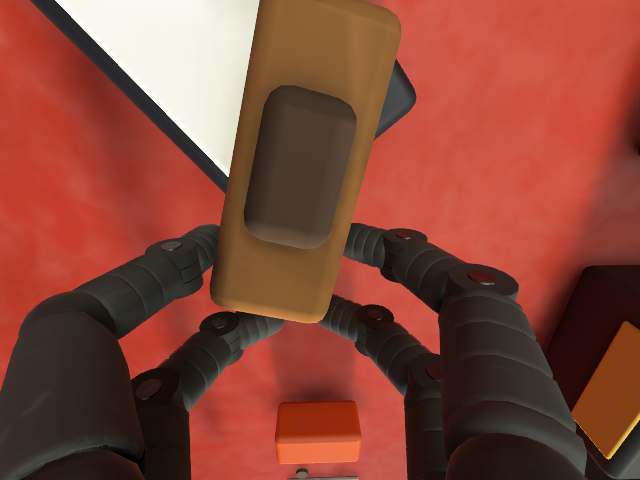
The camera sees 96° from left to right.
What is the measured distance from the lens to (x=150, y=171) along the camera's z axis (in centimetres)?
30.8

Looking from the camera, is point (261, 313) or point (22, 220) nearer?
point (261, 313)

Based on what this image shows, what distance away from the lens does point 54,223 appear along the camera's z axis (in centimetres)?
33.0

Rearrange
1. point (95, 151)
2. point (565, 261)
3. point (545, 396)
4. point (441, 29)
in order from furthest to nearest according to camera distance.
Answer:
point (565, 261) > point (95, 151) > point (441, 29) > point (545, 396)

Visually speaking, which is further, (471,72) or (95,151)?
(95,151)

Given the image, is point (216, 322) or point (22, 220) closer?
point (216, 322)

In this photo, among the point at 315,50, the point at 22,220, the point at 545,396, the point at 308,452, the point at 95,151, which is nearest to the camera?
the point at 545,396

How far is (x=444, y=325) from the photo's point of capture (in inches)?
2.74

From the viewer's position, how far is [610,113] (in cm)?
29.6

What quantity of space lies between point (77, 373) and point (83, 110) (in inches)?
13.06

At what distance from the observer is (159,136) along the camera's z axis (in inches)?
11.54

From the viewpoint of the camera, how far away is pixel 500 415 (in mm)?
43

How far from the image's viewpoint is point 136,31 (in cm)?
12.9

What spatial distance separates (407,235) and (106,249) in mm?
372

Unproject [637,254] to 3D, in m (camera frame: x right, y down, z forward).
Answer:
(0.404, 0.018, 0.371)

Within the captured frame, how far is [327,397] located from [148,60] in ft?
1.59

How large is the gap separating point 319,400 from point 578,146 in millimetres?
483

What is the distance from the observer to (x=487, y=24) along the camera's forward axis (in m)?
0.26

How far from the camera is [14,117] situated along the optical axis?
0.925ft

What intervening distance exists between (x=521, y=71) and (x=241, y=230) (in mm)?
321

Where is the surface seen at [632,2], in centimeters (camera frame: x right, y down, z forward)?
(27.6, -21.0, 25.7)

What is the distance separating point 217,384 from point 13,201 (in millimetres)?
345

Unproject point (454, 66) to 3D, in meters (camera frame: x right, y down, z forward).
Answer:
(0.127, -0.163, 0.274)
